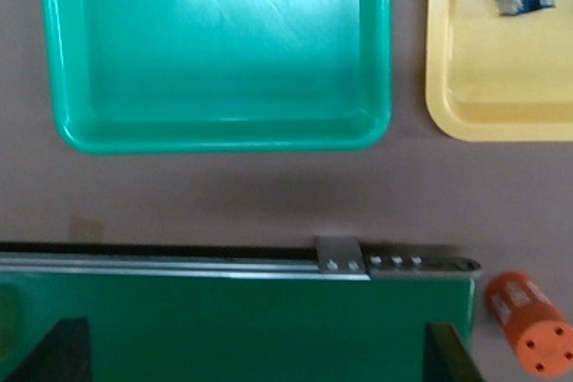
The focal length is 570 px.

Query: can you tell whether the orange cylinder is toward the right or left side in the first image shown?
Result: Right.
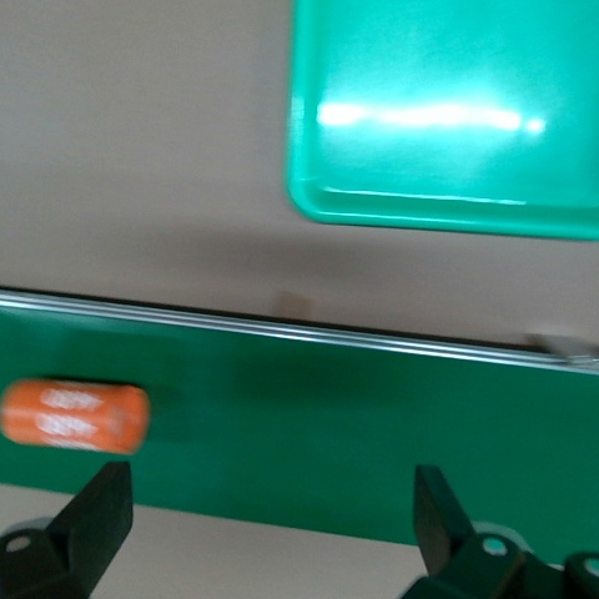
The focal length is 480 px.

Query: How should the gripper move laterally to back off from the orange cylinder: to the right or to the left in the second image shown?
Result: Right.
